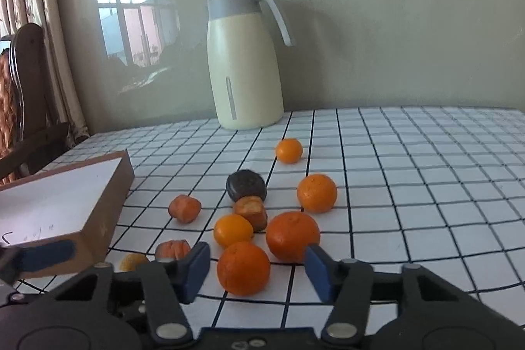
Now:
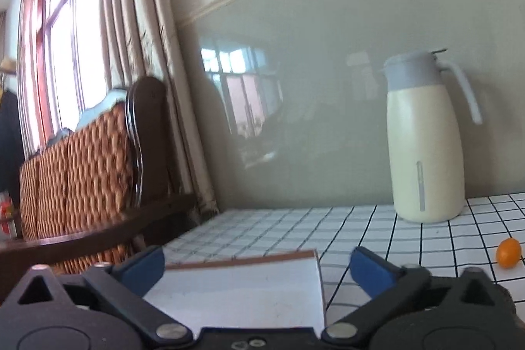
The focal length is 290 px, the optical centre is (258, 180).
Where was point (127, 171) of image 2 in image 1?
[12, 111]
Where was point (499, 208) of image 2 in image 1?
[316, 119]
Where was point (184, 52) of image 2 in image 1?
[60, 0]
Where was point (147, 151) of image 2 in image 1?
[27, 91]
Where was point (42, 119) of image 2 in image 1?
out of view
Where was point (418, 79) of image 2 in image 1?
[232, 9]
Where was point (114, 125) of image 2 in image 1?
[1, 72]
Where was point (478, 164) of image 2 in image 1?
[306, 81]
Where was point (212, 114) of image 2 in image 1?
[81, 51]
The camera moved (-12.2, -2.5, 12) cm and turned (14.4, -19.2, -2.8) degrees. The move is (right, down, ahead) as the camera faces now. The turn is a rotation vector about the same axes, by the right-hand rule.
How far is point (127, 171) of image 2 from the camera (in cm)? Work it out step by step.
In image 1: (12, 111)
Lens distortion: too large to triangulate
Depth by eye: about 68.2 cm
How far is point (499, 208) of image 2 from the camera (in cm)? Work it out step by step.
In image 1: (316, 119)
Lens distortion: too large to triangulate
Depth by eye: about 36.8 cm
